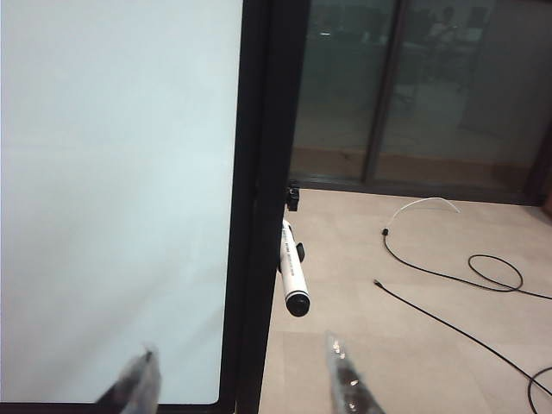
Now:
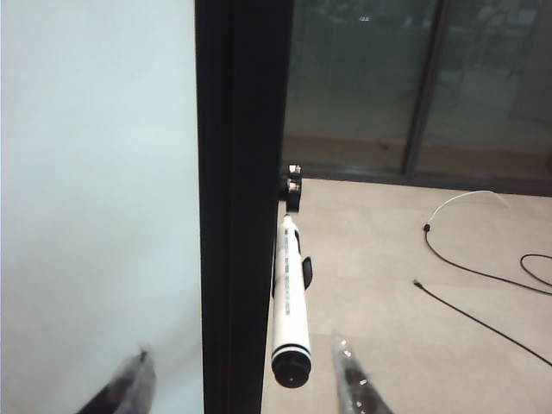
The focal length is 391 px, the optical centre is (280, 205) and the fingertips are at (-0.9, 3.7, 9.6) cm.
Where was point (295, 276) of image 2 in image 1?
[294, 254]
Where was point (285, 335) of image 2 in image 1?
[293, 286]
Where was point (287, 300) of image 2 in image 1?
[291, 267]
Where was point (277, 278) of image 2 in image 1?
[281, 255]
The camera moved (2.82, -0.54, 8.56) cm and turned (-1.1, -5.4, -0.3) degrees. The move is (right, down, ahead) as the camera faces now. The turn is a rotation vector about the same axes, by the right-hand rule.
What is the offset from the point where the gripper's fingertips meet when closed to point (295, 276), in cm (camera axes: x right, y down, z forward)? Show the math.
In image 1: (294, 254)
Lens distortion: small
Without the rotation = (294, 254) rotated by (1.1, 5.4, 0.3) degrees = (331, 247)
Shift in x = 331 - 295 = 36 px
Pixels from centre = 331 - 280 = 51 px
Depth = (focal length * move right - pixels from centre * move ahead) / shift = (391 * 2.82 - 51 * 8.56) / 36 = (1102.62 - 436.56) / 36 = 666.06 / 36 = 18.5 cm
Right of the camera = (x - centre x) * depth / focal length = (295 - 280) * 18.5 / 391 = 0.7 cm
Down from the camera = (y - centre y) * depth / focal length = (276 - 205) * 18.5 / 391 = 3.4 cm
Offset = (right, down, depth) - fingertips = (0.7, 3.4, 18.5) - (-0.9, 3.7, 9.6) = (1.6, -0.3, 8.9) cm
Between the fingers? no
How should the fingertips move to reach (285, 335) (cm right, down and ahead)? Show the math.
In image 1: (293, 286)
Lens distortion: small
Without the rotation = (293, 286) rotated by (1.1, 5.4, 0.3) degrees = (330, 279)
Shift in y = 279 - 335 = -56 px
Pixels from centre = 279 - 205 = 74 px
Depth = (focal length * move down - pixels from centre * move ahead) / shift = (391 * (-0.54) - 74 * 8.56) / (-56) = (-211.14 - 633.44) / (-56) = -844.58 / (-56) = 15.1 cm
Right of the camera = (x - centre x) * depth / focal length = (285 - 280) * 15.1 / 391 = 0.2 cm
Down from the camera = (y - centre y) * depth / focal length = (335 - 205) * 15.1 / 391 = 5.0 cm
Offset = (right, down, depth) - fingertips = (0.2, 5.0, 15.1) - (-0.9, 3.7, 9.6) = (1.1, 1.3, 5.5) cm
Between the fingers? no
